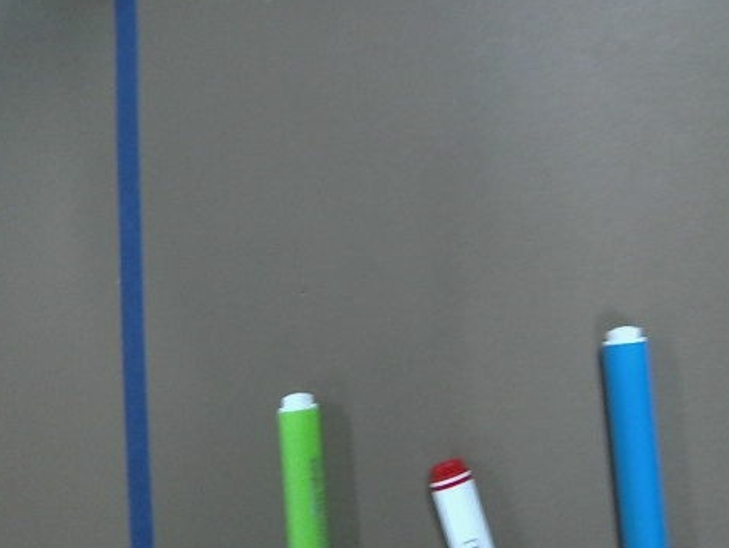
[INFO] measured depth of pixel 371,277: 0.291 metres.
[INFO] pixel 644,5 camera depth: 0.285 metres.
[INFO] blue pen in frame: Y.
